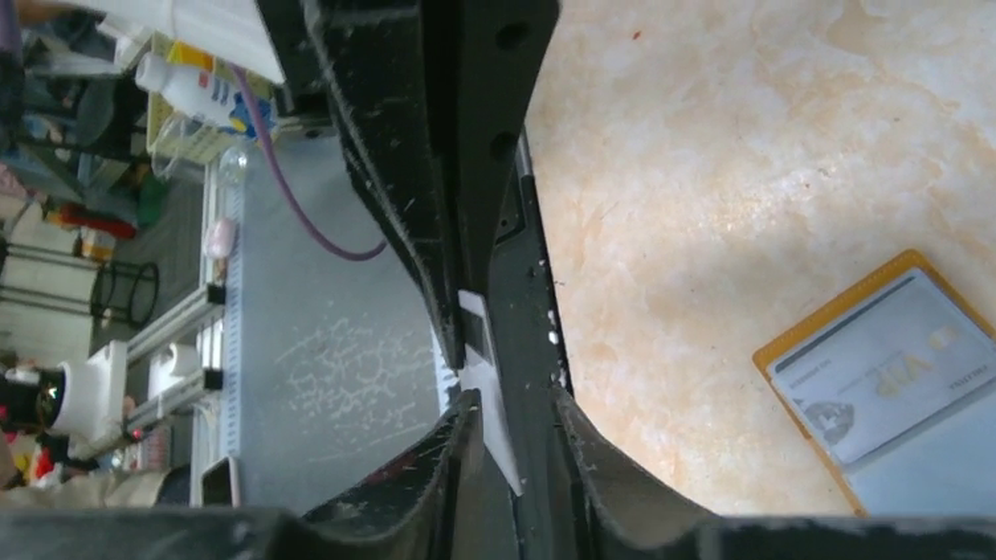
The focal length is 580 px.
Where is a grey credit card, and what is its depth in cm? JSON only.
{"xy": [902, 356], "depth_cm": 29.1}
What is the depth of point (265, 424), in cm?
66.4
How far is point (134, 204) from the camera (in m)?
3.484
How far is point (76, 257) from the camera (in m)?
3.598
